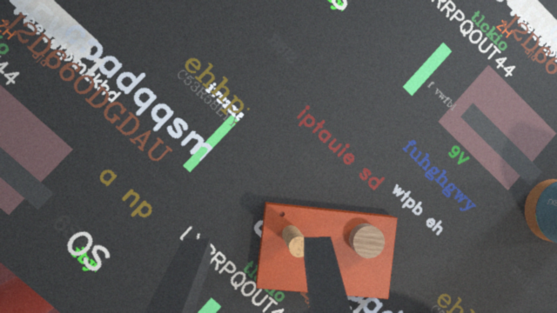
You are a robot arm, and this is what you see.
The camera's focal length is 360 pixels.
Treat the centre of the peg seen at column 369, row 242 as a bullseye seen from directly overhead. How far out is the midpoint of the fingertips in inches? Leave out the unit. 5.0
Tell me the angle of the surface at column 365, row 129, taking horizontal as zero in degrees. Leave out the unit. 0
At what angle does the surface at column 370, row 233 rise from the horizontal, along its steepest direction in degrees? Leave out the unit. 0
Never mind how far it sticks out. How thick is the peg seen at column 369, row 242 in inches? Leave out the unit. 1.2
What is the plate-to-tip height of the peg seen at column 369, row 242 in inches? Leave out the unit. 0.5
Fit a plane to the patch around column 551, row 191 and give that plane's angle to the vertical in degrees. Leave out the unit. 0
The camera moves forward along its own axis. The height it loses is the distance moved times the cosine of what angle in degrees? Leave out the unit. 6
